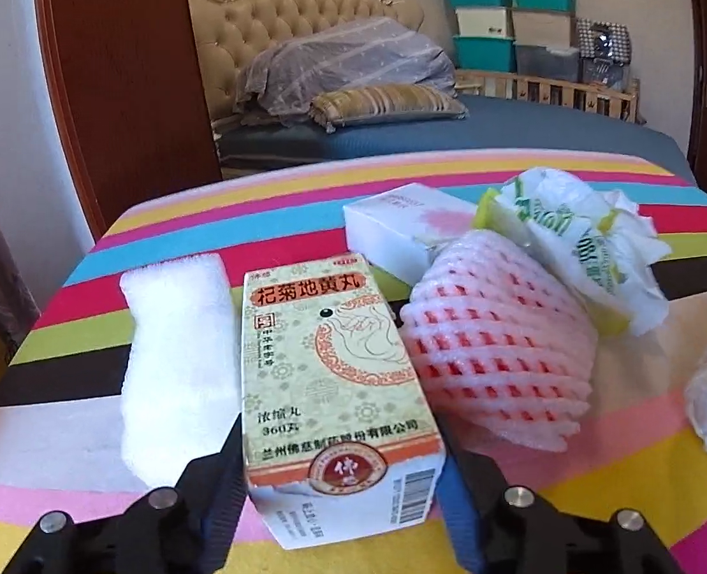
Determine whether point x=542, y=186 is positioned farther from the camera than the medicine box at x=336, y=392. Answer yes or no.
yes
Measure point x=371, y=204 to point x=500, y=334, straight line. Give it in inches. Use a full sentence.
A straight line from point x=371, y=204 to point x=500, y=334 would be 6.1 inches long.
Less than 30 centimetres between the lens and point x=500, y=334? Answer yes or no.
yes
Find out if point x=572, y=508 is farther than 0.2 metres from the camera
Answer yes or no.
no
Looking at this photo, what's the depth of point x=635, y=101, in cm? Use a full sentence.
Relative to the camera, point x=635, y=101 sits at a depth of 220.7 centimetres.
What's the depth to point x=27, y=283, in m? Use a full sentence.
The distance from the camera to point x=27, y=283 is 1.100 metres.
